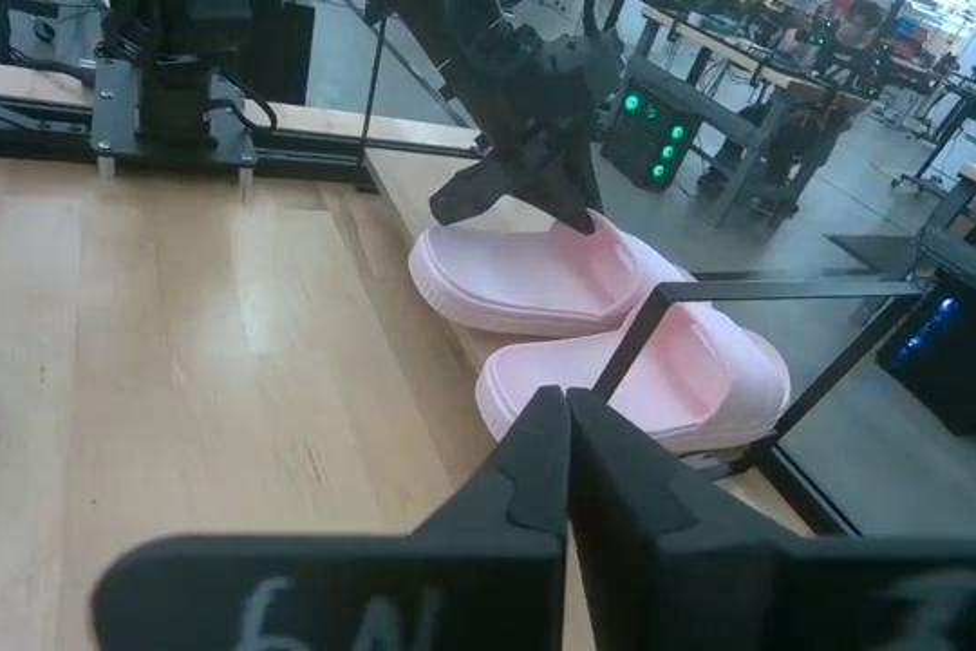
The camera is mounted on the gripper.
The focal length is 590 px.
[request] distance camera the pink slide located at (548, 283)
[reply] The camera is 42.4 cm from the pink slide located at (548, 283).
[request] Gripper pointing at the pink slide located at (548, 283) with under 5 cm of offset from its axis? True or false?
[reply] False.
